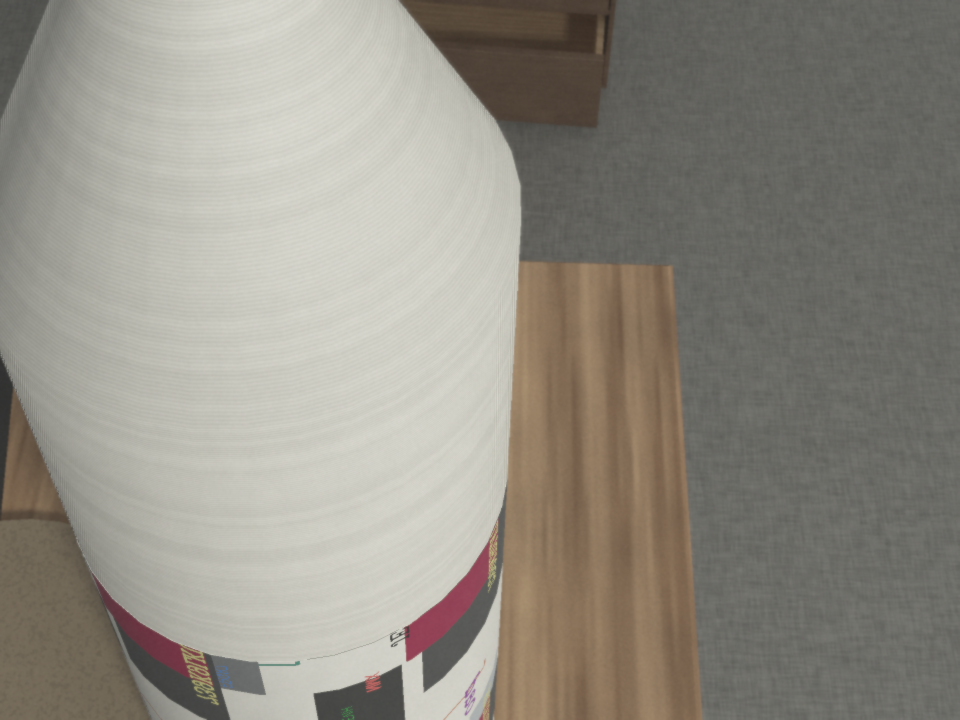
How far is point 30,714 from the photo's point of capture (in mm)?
427

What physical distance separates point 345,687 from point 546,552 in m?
0.183

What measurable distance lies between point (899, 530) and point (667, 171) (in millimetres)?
549

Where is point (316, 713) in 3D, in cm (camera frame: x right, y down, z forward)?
(-3.2, 7.0, 29.5)

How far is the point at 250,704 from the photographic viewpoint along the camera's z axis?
0.292 m

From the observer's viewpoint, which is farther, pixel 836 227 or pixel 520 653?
pixel 836 227

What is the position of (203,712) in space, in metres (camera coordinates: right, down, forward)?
(-0.056, 0.072, 0.303)

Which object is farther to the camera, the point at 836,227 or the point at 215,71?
the point at 836,227

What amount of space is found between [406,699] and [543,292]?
0.242m

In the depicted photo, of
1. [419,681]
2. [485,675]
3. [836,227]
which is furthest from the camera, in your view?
[836,227]

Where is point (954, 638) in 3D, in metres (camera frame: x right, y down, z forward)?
(0.472, 0.277, 1.485)

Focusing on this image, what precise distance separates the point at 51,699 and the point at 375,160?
279 mm

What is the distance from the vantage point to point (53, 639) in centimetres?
44.1

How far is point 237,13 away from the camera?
7.39 inches

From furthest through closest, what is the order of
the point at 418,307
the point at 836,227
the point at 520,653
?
the point at 836,227 > the point at 520,653 > the point at 418,307

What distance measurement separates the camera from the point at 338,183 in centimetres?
20.2

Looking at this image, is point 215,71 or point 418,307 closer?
point 215,71

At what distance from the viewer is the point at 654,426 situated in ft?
1.619

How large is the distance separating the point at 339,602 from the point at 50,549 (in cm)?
22.5

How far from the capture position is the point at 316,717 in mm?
297

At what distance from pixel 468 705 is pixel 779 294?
4.768ft

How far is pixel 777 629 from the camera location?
148.8cm

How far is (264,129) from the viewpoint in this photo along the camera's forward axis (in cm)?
19.5
